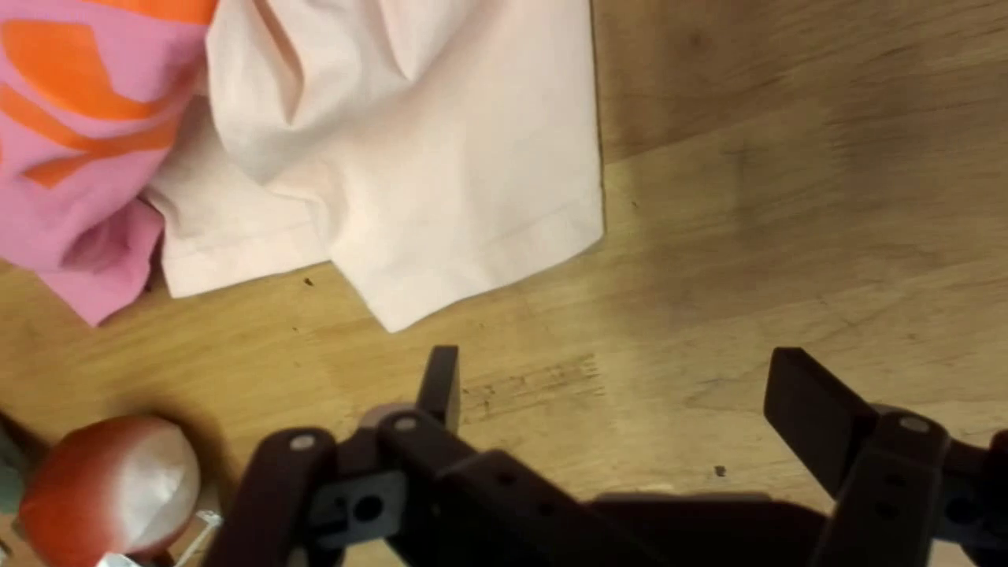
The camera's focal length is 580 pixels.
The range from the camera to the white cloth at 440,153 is 23.0 cm.
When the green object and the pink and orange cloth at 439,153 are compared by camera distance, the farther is the green object.
